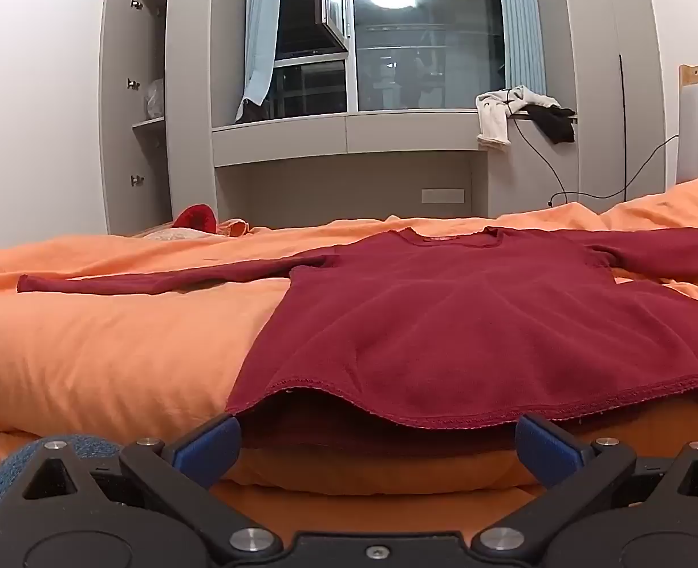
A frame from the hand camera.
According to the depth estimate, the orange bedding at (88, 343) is 0.3m from the camera.
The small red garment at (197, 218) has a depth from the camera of 1.5m.
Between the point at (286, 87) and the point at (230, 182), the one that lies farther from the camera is the point at (286, 87).
